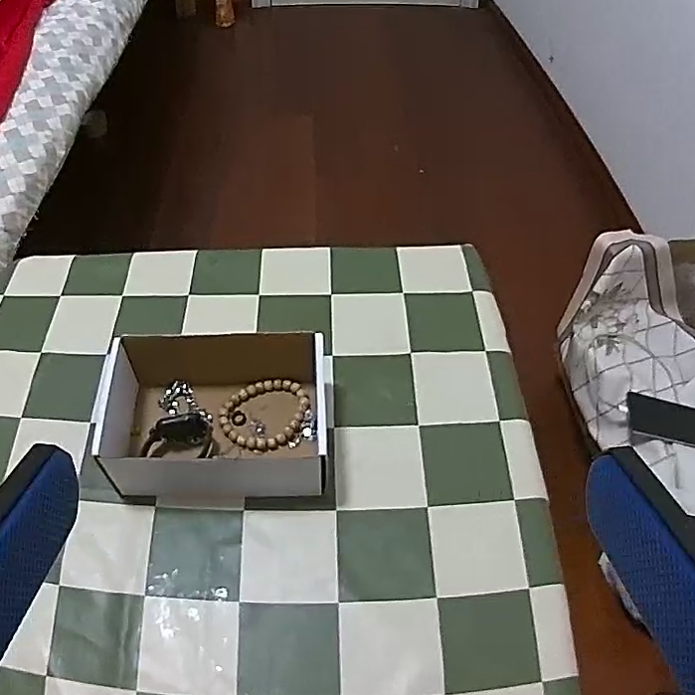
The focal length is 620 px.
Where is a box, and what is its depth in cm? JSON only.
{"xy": [144, 364], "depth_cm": 53.2}
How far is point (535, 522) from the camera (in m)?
0.461
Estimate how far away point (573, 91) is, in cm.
160.8
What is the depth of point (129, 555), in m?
0.439
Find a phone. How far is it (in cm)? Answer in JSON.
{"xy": [652, 418], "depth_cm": 78.3}
